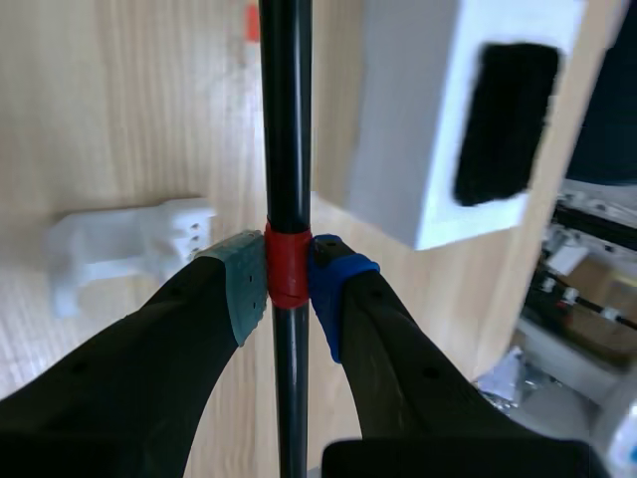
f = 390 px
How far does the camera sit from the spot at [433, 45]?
8.3 inches

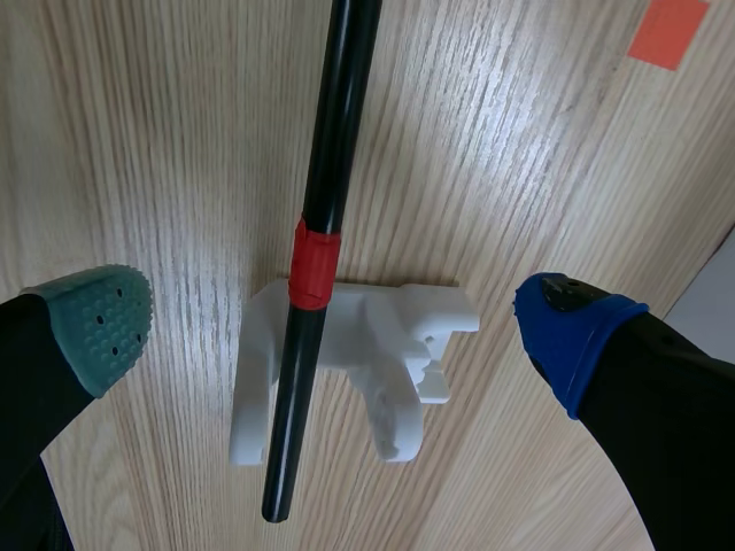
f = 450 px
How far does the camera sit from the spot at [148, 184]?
5.5 inches

